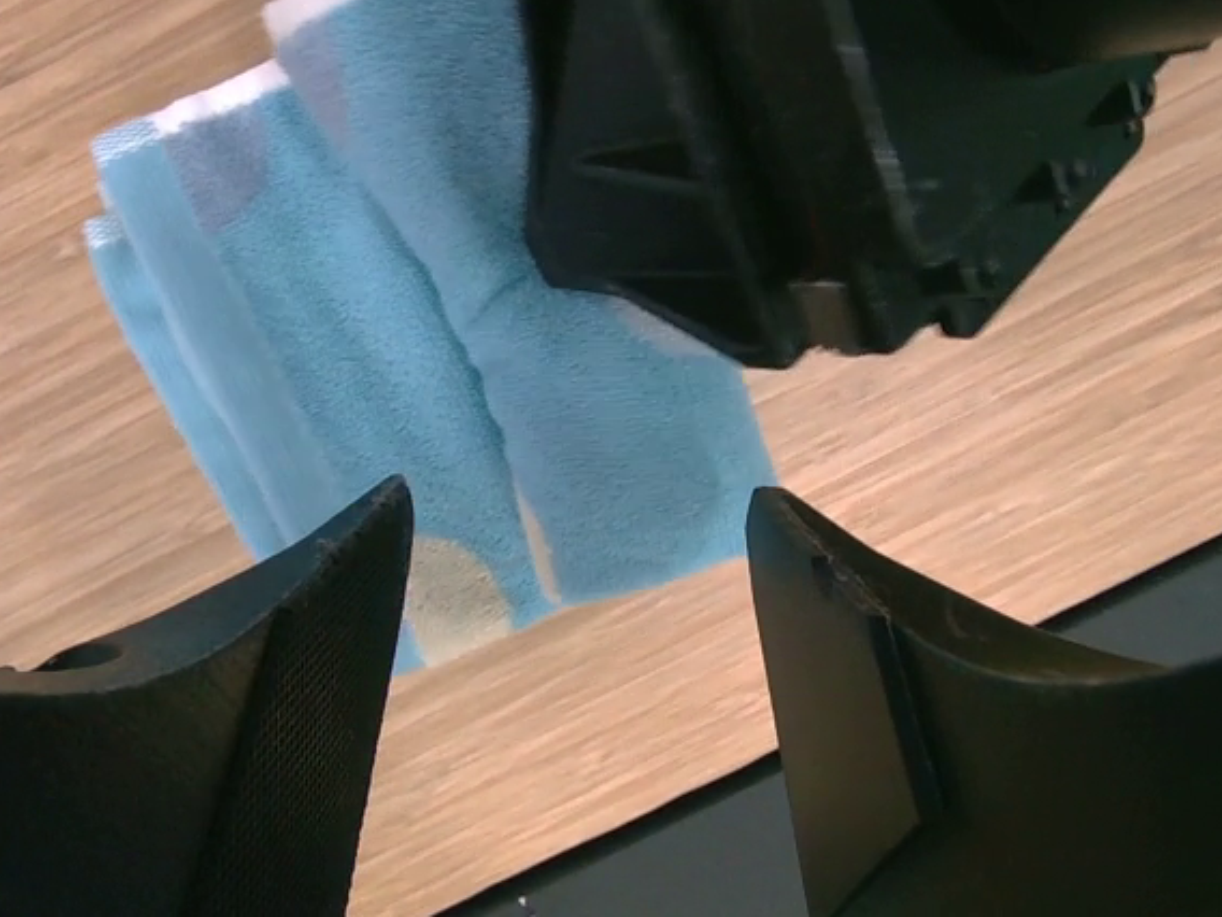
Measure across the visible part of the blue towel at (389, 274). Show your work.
Physical span: about 13.7 cm
Opposite edges: (275, 61), (566, 603)
Span in pixels = sqrt((566 - 275)^2 + (603 - 61)^2) = 615 px
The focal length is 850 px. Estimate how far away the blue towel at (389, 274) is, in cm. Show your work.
Depth = focal length * physical span / span in pixels = 850 * 13.7 / 615 = 18.9 cm
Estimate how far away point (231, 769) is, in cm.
7.4
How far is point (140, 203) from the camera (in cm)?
17.9
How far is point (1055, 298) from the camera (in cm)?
21.9
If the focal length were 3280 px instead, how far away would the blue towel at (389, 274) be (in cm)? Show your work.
Depth = focal length * physical span / span in pixels = 3280 * 13.7 / 615 = 73.1 cm
